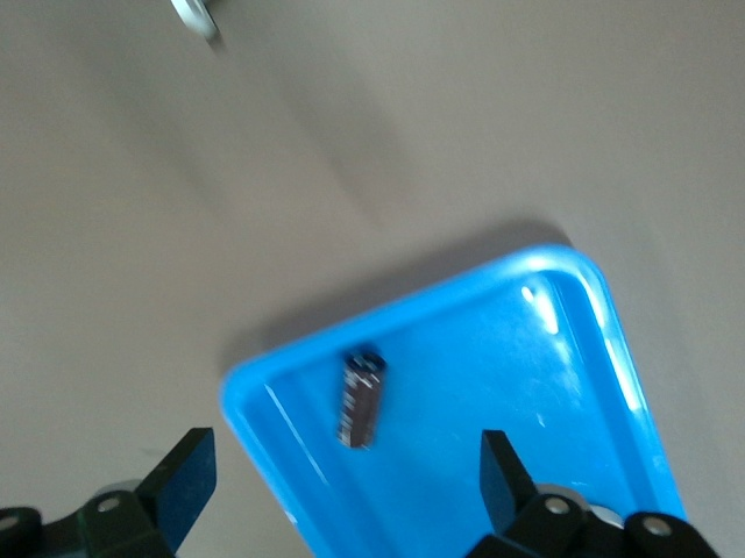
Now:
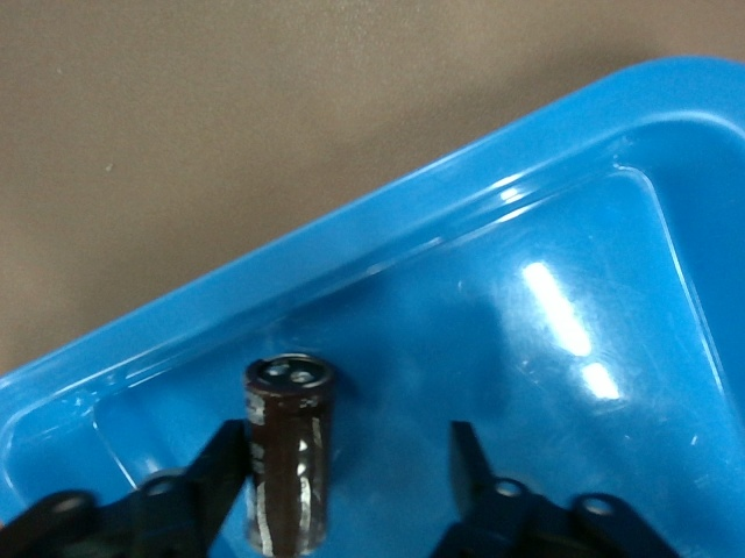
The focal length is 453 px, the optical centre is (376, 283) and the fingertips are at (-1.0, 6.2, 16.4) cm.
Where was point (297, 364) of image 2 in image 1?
[370, 360]
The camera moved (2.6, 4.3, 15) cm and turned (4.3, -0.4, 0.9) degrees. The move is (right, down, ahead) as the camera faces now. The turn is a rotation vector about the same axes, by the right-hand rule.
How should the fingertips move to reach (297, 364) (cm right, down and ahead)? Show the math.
In image 1: (370, 360)
Lens distortion: small
Corrected for the turn = (370, 360) rotated by (-4.3, 0.4, -0.9) degrees = (375, 396)
Shift in x = 375 − 297 = 78 px
Pixels from centre = 375 − 376 = -1 px
Depth = (focal length × move right − pixels from centre × move ahead) / shift = (453 × 2.6 − (-1) × 15) / 78 = (1177.8 − (-15)) / 78 = 1192.8 / 78 = 15.3 cm
Right of the camera = (x − centre x) × depth / focal length = (297 − 376) × 15.3 / 453 = -2.7 cm
Down from the camera = (y − centre y) × depth / focal length = (364 − 283) × 15.3 / 453 = 2.7 cm
Offset = (right, down, depth) − fingertips = (-2.7, 2.7, 15.3) − (-1.0, 6.2, 16.4) = (-1.7, -3.5, -1.1) cm
Between the fingers? no
